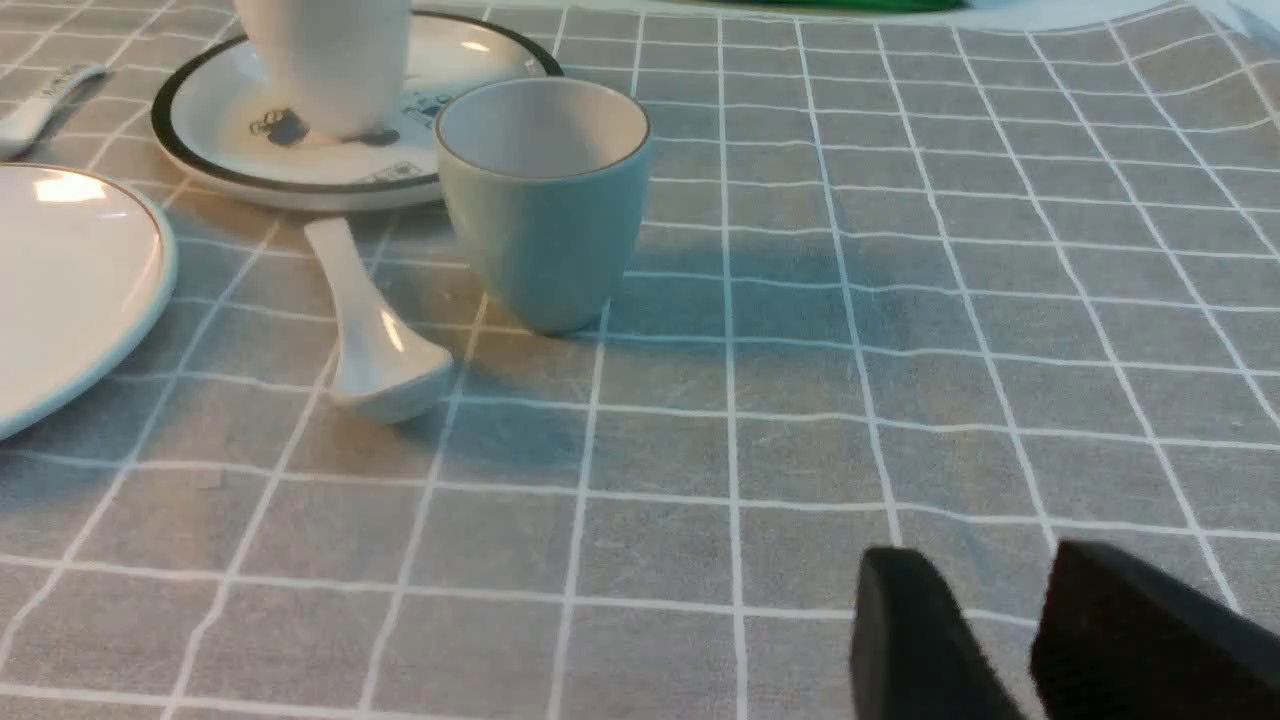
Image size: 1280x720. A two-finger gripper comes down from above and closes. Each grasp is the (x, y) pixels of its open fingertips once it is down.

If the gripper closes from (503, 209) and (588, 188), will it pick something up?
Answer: No

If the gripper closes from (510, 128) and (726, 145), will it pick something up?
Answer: No

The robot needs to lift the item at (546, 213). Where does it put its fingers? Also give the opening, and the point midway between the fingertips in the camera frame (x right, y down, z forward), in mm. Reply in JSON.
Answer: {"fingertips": [[418, 201], [670, 197]], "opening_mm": 90, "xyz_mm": [-40, -64, 327]}

